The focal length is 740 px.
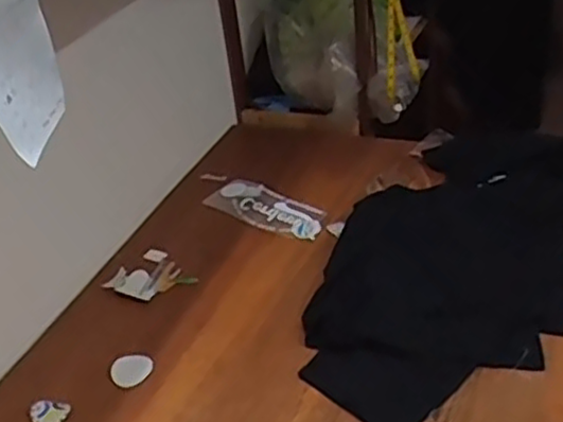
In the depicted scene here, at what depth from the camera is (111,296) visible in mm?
1266

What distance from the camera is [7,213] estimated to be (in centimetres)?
115.9

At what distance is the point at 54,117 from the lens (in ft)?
2.32

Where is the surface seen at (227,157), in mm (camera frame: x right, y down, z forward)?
(-116, -115, 1594)

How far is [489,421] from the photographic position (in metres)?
0.99

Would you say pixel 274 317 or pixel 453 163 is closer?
pixel 274 317

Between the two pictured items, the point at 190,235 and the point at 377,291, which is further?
the point at 190,235

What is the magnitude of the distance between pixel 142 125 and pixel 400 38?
69.7 centimetres

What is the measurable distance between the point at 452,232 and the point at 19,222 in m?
0.71

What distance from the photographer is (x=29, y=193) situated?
3.914 ft

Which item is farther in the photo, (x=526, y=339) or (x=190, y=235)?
(x=190, y=235)

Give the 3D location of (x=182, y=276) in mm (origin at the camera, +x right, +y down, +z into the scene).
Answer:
(-171, 113, 1287)

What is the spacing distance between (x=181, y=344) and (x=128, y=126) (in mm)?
877

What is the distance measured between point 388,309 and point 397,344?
53mm

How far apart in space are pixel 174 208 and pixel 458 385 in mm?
668

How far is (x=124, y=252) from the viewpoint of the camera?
1371 millimetres

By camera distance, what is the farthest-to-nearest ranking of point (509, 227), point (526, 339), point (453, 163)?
1. point (453, 163)
2. point (509, 227)
3. point (526, 339)

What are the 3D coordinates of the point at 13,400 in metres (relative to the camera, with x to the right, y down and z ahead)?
(-0.397, 0.280, 1.093)

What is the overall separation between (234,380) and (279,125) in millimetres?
771

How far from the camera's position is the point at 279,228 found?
1415mm

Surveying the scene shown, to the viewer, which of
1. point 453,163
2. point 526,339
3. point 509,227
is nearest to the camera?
point 526,339

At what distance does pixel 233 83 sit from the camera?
1778 mm

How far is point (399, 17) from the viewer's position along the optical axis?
5.087ft
